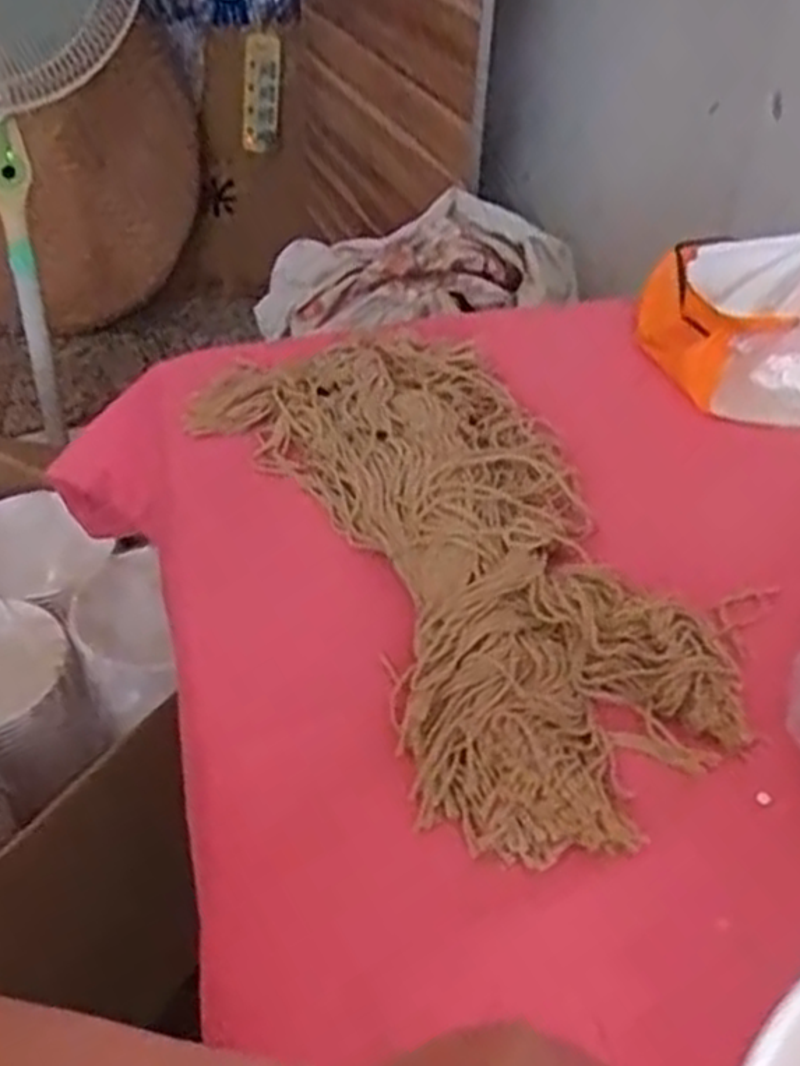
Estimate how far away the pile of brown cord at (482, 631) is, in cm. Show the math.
Edges: (335, 340), (633, 850)
Real size ≈ 30.2 cm
Size in pixels = √((633 - 335)² + (850 - 340)²) = 591 px
Focal length ≈ 1030 px
Depth = focal length · real size / size in pixels = 1030 · 30.2 / 591 = 52.6 cm
